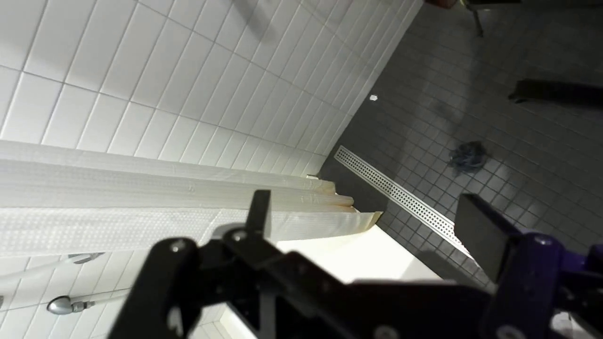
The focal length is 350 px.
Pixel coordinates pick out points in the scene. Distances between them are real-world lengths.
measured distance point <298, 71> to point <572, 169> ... 1.05 m
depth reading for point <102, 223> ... 0.62 m
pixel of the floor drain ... <404, 201>
